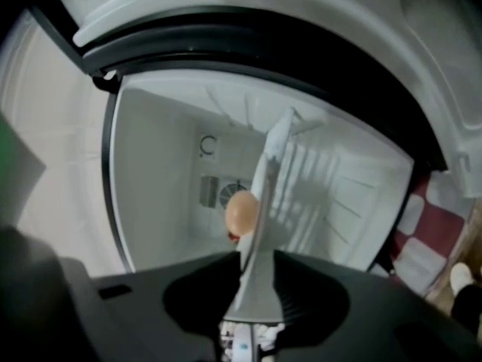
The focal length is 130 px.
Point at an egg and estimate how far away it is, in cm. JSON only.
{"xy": [240, 214], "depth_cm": 14.6}
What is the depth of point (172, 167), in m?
0.229
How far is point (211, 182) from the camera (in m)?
0.322
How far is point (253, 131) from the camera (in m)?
0.266
